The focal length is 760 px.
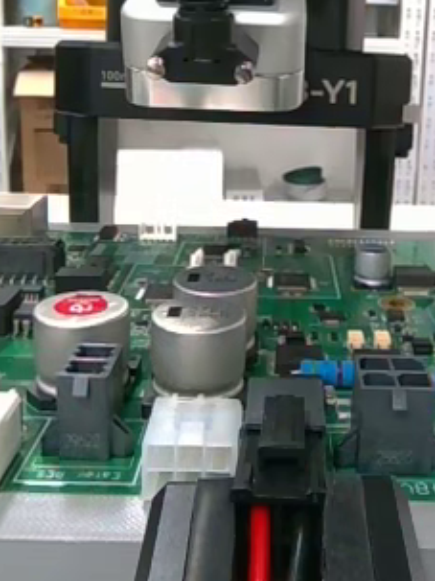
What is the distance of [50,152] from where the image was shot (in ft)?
8.144

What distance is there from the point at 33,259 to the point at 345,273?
0.092 metres

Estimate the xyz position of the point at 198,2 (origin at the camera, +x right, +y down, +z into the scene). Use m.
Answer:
(-0.004, -0.055, 0.138)

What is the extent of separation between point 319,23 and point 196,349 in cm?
11.6

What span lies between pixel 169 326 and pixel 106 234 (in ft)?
0.344

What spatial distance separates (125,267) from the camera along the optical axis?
0.748ft

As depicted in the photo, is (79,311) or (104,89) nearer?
(79,311)

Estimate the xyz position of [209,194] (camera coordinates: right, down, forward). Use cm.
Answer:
(-2.5, -32.8, 255.9)

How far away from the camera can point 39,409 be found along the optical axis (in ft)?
0.513

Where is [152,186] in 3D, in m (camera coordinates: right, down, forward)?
(-0.218, -0.352, 2.548)

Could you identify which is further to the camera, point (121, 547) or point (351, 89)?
point (351, 89)

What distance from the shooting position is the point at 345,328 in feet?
0.644

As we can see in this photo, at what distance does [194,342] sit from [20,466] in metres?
0.037

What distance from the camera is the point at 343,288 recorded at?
0.222m

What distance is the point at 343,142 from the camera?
274.9 cm

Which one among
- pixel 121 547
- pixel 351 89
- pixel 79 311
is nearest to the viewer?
pixel 121 547

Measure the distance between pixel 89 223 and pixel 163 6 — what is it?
0.393ft

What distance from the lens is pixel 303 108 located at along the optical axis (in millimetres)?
217

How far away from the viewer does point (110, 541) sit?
11.9 centimetres

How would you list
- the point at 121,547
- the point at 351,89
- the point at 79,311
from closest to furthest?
the point at 121,547 → the point at 79,311 → the point at 351,89

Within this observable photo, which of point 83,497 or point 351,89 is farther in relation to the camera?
point 351,89

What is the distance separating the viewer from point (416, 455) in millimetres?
140
